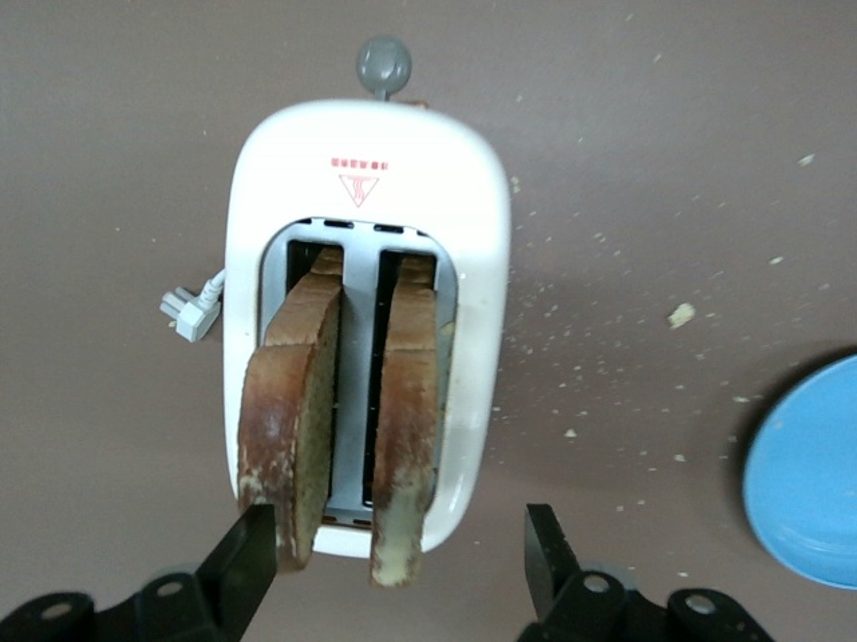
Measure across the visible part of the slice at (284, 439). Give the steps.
Physical size ~ 10.0 cm
Edge pixels: (278, 551), (294, 288)
Apparent size = sqrt((294 - 278)**2 + (551 - 288)**2) = 263 px
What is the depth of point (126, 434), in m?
0.433
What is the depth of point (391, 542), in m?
0.174
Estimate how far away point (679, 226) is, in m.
0.366
